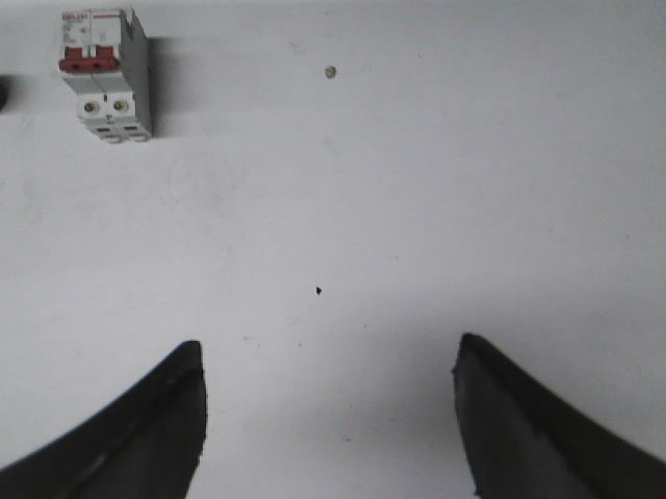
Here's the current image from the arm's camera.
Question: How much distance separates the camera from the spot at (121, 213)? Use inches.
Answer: 14 in or so.

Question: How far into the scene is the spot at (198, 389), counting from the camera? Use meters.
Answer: It's about 0.10 m away.

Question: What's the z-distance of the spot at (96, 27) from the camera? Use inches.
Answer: It's 12 in away.

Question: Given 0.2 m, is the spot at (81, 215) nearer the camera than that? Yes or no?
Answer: No.

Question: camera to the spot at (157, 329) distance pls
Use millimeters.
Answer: Somewhere near 342 mm.

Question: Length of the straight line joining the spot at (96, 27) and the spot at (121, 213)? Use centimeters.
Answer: That's roughly 12 cm.

